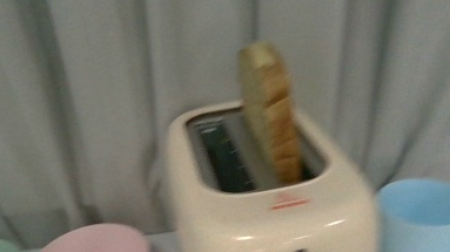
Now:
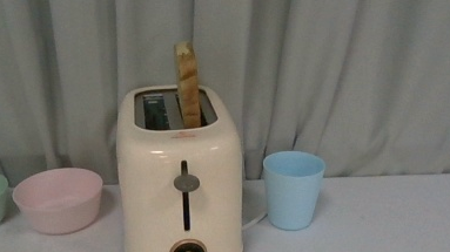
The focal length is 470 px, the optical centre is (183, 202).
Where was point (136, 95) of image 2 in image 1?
[187, 124]
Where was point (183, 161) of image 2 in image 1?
[300, 250]
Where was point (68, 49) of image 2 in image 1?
[84, 69]
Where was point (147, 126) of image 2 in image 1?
[220, 184]
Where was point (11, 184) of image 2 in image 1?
[26, 246]
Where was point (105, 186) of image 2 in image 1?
[148, 239]
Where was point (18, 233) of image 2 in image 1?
out of view
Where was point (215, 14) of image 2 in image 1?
out of view
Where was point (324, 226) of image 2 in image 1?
out of view
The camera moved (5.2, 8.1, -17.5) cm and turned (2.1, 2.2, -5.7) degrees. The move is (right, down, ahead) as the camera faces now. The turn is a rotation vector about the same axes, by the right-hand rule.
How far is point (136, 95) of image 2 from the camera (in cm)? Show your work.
Same point in image 1: (187, 124)
Lens distortion: small
Corrected for the turn = (187, 124) rotated by (-2.1, -2.2, 5.7) degrees = (176, 141)
Shift in y = 141 - 95 = 46 px
Pixels from centre = 141 - 202 = -61 px
Depth = (focal length * move down - pixels from centre * move ahead) / shift = (470 * 8.1 - (-61) * (-17.5)) / 46 = (3807 - 1067.5) / 46 = 2739.5 / 46 = 59.6 cm
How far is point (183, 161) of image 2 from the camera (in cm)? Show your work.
Same point in image 1: (300, 250)
Lens distortion: small
Corrected for the turn = (300, 250) rotated by (-2.1, -2.2, 5.7) degrees = (275, 277)
Shift in y = 277 - 161 = 116 px
Pixels from centre = 277 - 202 = 75 px
Depth = (focal length * move down - pixels from centre * move ahead) / shift = (470 * 8.1 - 75 * (-17.5)) / 116 = (3807 - (-1312.5)) / 116 = 5119.5 / 116 = 44.1 cm
